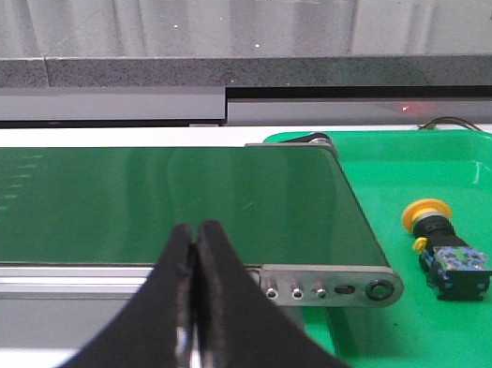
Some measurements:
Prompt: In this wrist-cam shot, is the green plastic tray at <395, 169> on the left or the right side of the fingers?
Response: right

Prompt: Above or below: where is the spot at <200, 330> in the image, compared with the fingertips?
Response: below

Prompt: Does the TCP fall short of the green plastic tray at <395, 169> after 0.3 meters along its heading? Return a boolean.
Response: true

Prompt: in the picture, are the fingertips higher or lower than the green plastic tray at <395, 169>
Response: lower

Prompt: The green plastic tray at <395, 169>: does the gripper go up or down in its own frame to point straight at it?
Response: down

